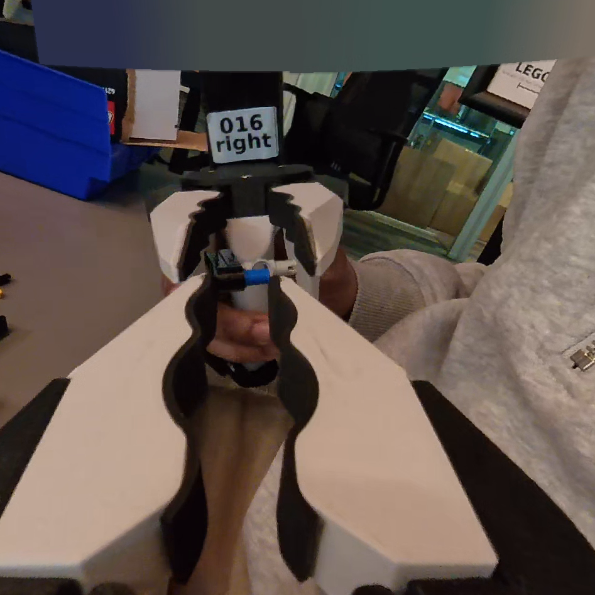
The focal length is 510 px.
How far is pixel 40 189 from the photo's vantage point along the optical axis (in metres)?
0.445

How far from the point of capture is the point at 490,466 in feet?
0.257

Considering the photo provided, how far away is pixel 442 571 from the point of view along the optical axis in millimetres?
63

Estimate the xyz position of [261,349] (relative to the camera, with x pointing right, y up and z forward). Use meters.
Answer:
(-0.022, -0.029, 0.271)

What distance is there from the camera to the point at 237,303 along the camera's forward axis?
264mm

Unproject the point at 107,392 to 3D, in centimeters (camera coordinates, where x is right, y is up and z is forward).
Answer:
(-3.5, -1.7, 8.6)

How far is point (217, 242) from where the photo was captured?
261 mm

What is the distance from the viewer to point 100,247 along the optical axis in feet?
1.267

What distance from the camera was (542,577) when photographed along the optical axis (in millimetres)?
63

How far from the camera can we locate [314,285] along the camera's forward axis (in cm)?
19.0

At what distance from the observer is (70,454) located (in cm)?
7.3
